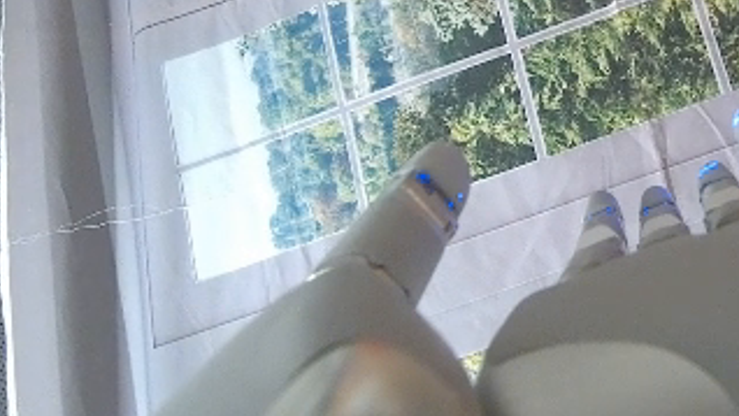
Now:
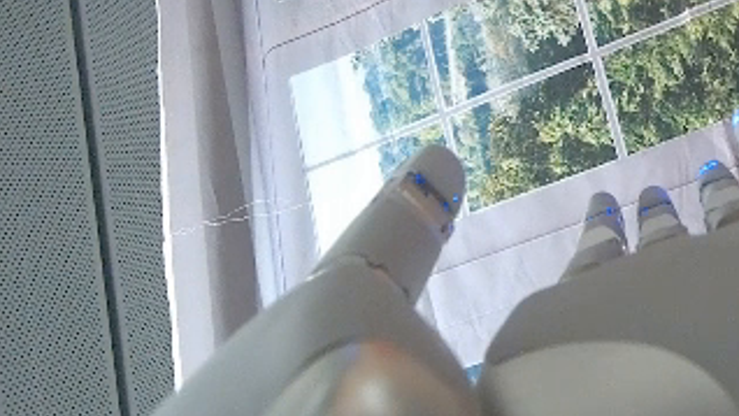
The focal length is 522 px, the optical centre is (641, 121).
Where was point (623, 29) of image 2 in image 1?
[546, 19]
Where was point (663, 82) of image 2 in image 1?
[587, 78]
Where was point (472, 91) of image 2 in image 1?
[377, 84]
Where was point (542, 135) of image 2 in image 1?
[454, 134]
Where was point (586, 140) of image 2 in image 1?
[503, 139]
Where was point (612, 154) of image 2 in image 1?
[530, 155]
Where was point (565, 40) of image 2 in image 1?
[482, 30]
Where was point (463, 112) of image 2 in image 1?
[366, 107]
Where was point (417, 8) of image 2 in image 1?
out of view
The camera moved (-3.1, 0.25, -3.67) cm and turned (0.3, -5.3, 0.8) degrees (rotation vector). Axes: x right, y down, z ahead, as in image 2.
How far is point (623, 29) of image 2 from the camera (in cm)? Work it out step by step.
Same point in image 1: (546, 19)
Lens distortion: small, but non-square pixels can throw off triangulation
Depth by eye ≈ 59.3 cm
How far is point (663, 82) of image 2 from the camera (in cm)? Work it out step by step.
Same point in image 1: (587, 78)
Lens distortion: small
Without the rotation = (587, 78) rotated by (-0.3, 5.3, -0.8) degrees = (635, 81)
Shift in x = 635 − 663 = -28 px
Pixels from centre = 635 − 641 = -6 px
Depth = (focal length × move right − pixels from centre × move ahead) ÷ shift = (522 × (-3.1) − (-6) × (-3.67)) ÷ (-28) = (-1618.2 − 22.02) ÷ (-28) = -1640.22 ÷ (-28) = 58.6 cm
